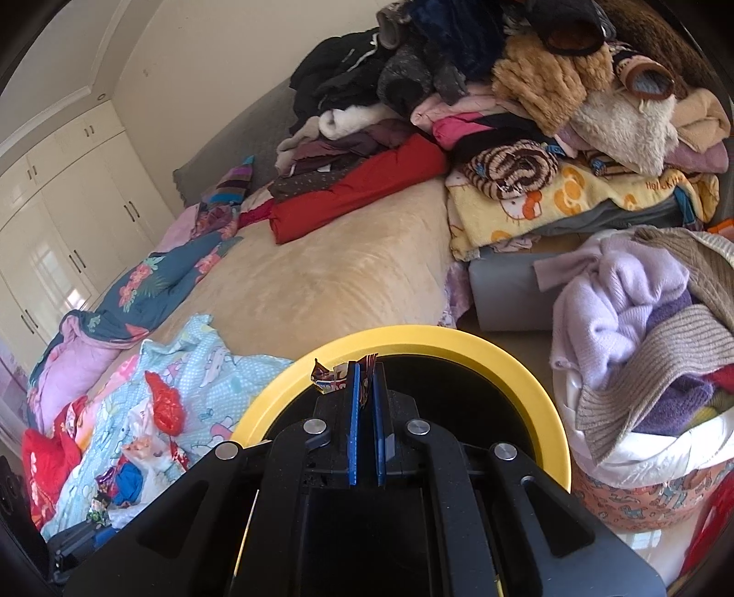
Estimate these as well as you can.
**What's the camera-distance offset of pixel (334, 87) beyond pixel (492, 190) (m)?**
about 0.121 m

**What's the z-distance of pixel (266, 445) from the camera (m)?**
about 0.073 m

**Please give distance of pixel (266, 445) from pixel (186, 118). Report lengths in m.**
about 2.608 m

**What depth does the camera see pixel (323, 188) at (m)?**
about 0.712 m

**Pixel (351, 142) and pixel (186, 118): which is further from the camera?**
pixel (186, 118)

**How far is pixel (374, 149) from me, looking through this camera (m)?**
about 0.713 m

